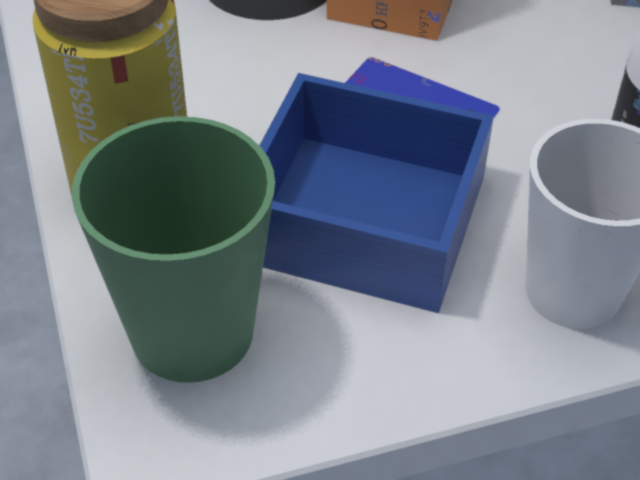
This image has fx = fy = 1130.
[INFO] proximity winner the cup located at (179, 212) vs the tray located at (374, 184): The cup.
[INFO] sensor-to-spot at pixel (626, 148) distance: 51 cm.
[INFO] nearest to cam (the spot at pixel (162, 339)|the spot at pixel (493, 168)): The spot at pixel (162, 339).
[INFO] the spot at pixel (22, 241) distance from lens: 142 cm.
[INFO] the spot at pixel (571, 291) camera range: 51 cm.
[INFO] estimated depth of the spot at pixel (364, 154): 61 cm.
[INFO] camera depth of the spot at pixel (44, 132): 62 cm.
